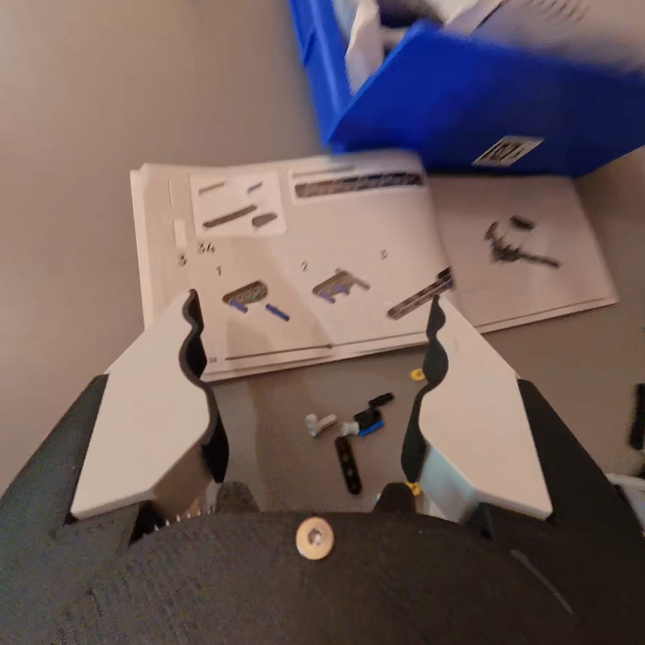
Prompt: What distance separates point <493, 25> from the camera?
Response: about 5.8 in

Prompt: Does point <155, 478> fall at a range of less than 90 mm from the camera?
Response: yes

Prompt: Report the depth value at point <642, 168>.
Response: about 14.0 in

